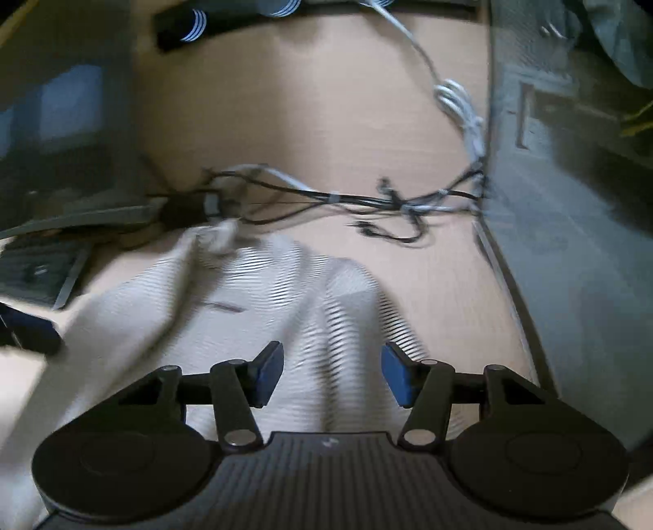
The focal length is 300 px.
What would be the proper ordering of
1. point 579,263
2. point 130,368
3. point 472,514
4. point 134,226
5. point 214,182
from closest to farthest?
point 472,514 → point 579,263 → point 130,368 → point 214,182 → point 134,226

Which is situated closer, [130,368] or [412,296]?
[130,368]

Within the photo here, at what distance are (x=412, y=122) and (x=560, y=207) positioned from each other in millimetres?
258

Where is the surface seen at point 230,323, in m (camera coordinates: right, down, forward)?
(-0.092, 0.040, 0.270)

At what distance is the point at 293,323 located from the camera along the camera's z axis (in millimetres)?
246

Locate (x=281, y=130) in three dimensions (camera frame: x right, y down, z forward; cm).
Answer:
(-7.0, -21.8, 40.4)

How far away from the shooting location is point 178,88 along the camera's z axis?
0.376 m

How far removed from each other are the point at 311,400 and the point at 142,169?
260 mm

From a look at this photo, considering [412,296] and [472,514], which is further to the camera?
[412,296]

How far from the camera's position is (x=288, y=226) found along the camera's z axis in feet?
1.354

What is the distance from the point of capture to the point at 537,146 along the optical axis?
192 millimetres

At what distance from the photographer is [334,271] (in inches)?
10.77

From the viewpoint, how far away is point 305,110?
381mm

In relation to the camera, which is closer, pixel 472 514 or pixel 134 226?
pixel 472 514

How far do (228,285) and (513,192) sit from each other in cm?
30.6

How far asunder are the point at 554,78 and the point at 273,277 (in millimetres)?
313

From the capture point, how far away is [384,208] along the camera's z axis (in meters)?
0.406

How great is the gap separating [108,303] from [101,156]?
15.9cm

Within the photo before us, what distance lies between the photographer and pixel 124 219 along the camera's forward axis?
0.276m

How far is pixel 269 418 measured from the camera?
0.527 ft

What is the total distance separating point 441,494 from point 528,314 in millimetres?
226

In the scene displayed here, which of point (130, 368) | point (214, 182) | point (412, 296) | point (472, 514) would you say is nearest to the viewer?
point (472, 514)

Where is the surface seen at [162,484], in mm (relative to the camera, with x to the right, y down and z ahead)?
(-29, 35, 38)
